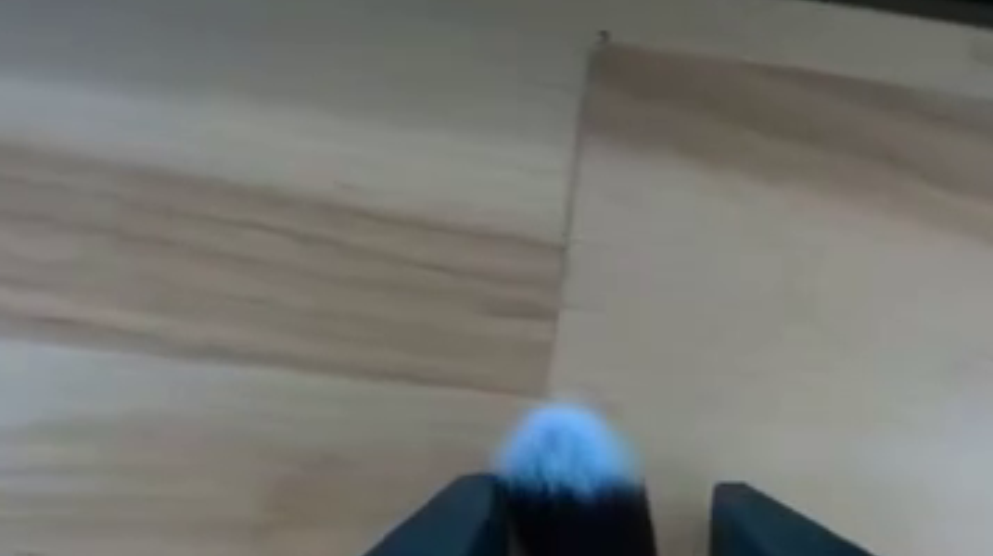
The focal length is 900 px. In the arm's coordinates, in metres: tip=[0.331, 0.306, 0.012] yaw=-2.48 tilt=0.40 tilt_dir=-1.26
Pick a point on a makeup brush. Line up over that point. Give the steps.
Makeup brush: at (563, 465)
Where the gripper would land: (608, 517)
Gap right in the image ≈ -0.008 m
Gap up in the image ≈ 0.008 m
Image right, in the arm's axes = (cos(yaw), sin(yaw)) = (cos(-2.48), sin(-2.48)) = (-0.789, -0.614)
Image up, in the arm's axes = (-sin(yaw), cos(yaw)) = (0.614, -0.789)
Move = gap right * image right + gap up * image up = -0.008 * (-0.789, -0.614) + 0.008 * (0.614, -0.789) = (0.011, -0.001) m
Goal = tip + move = (0.331, 0.306) + (0.011, -0.001) = (0.342, 0.305) m
Length of the move = sqrt(0.011^2 + (-0.001)^2) = 0.011 m
Already lined up (within 0.02 m)? 0.011 < 0.02, so yes
